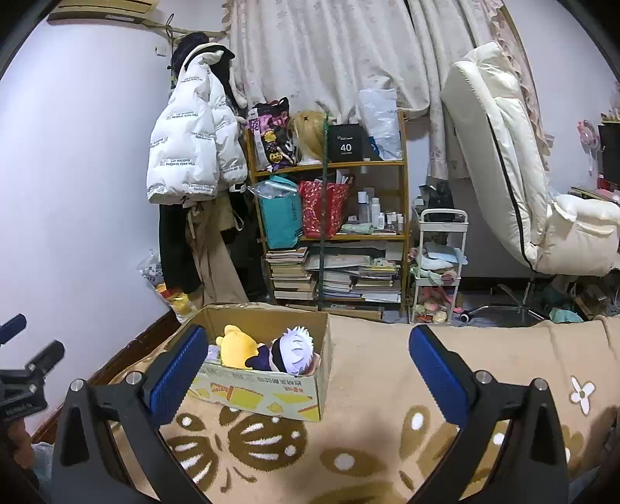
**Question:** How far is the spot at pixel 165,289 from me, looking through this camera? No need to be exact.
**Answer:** 1044 millimetres.

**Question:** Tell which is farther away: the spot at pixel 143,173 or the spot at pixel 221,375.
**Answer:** The spot at pixel 143,173.

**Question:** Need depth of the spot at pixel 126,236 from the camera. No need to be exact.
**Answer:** 964 millimetres.

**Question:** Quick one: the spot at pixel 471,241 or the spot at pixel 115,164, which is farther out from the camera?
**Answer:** The spot at pixel 471,241.

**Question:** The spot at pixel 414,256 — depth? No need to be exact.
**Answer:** 971 millimetres.

